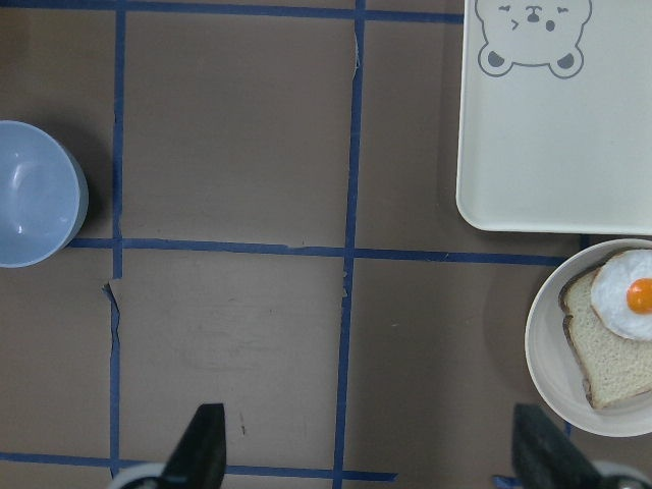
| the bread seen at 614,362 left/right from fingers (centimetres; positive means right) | 27.3 |
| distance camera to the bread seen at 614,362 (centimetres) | 47.4 |
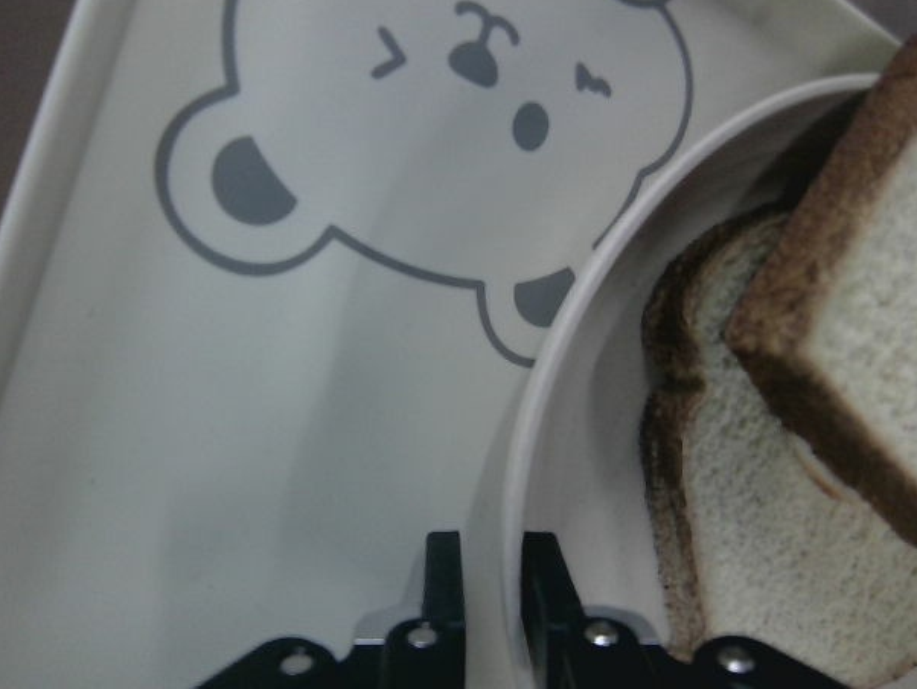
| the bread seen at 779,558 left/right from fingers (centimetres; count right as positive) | 7.7 |
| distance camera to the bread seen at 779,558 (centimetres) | 18.4 |
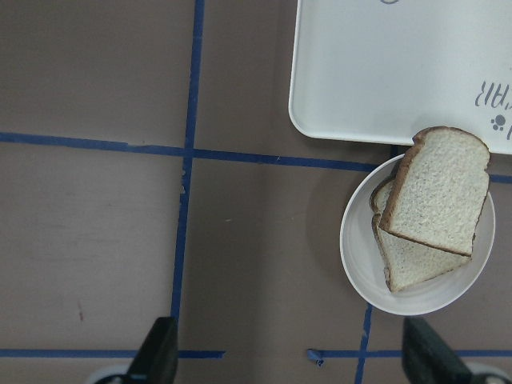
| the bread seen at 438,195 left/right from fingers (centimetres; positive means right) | 18.4 |
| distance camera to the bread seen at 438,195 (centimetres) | 41.0 |
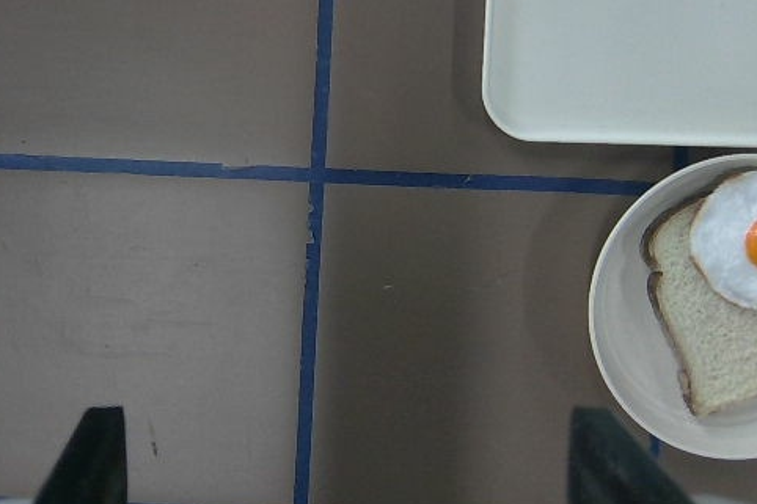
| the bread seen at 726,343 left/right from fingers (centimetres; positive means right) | 27.2 |
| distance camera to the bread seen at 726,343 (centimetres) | 47.3 |
